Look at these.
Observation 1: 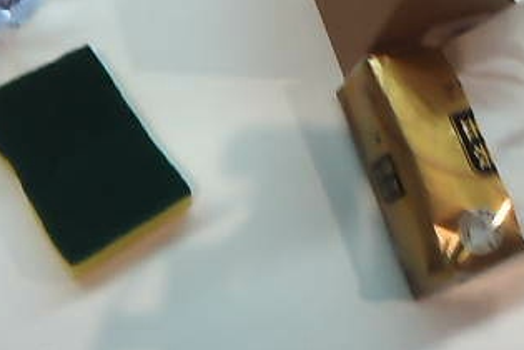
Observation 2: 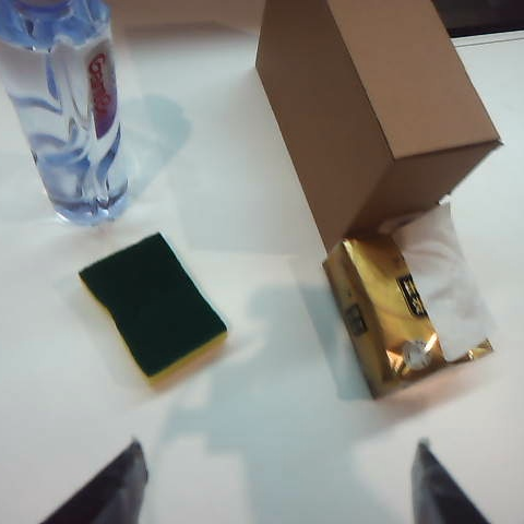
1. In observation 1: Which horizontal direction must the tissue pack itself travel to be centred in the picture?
left
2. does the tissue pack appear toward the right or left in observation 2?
right
